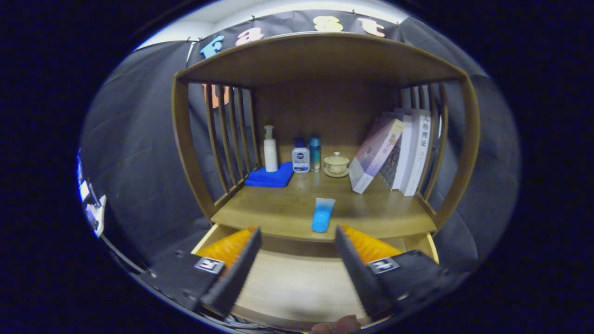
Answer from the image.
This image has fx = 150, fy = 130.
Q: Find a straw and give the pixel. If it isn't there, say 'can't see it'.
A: can't see it
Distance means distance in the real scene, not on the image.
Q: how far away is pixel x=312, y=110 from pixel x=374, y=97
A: 222 mm.
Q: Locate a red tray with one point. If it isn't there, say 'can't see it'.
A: can't see it
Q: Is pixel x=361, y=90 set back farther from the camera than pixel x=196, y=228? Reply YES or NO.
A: NO.
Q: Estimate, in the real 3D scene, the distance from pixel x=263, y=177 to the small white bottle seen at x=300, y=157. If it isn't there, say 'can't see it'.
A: 147 mm.
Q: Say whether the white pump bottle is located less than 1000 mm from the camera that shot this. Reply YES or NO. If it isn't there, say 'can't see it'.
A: YES.
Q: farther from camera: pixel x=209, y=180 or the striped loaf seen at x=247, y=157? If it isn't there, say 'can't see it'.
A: can't see it
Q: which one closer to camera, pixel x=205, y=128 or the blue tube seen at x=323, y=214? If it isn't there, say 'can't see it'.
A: The blue tube seen at x=323, y=214.
